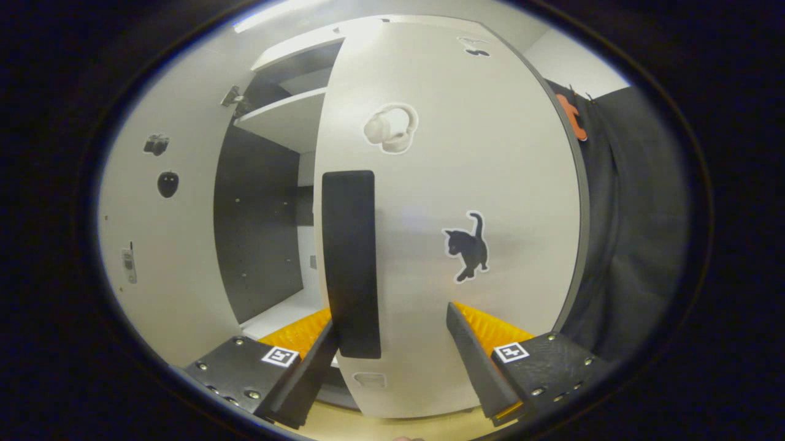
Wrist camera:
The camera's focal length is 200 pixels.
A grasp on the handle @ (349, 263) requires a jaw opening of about 3.2 centimeters.
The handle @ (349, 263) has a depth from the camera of 11.2 centimeters.
